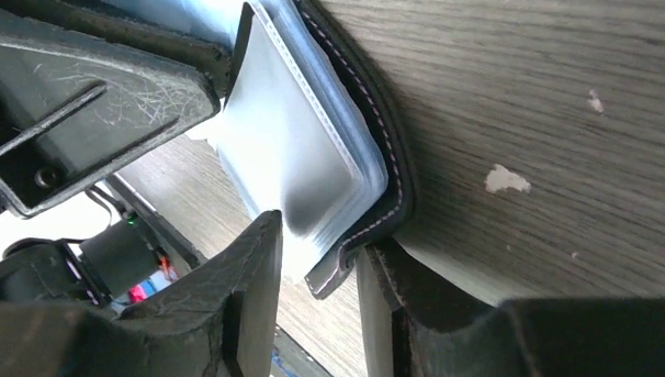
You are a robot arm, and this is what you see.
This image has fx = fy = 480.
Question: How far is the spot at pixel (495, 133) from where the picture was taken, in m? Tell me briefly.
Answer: The camera is separated from the spot at pixel (495, 133) by 0.093 meters.

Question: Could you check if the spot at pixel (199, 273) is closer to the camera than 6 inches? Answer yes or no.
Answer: yes

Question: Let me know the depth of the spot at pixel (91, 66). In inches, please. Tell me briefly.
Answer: Measured from the camera, the spot at pixel (91, 66) is 5.4 inches away.

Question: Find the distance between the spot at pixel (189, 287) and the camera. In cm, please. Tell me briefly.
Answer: Along the camera's viewing axis, the spot at pixel (189, 287) is 8.7 centimeters out.

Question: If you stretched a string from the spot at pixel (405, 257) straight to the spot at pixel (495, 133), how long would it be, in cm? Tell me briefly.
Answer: Between the spot at pixel (405, 257) and the spot at pixel (495, 133), the distance is 3.3 centimeters.

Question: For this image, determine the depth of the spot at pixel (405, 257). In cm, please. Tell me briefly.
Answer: The spot at pixel (405, 257) appears at a camera distance of 10.7 centimeters.

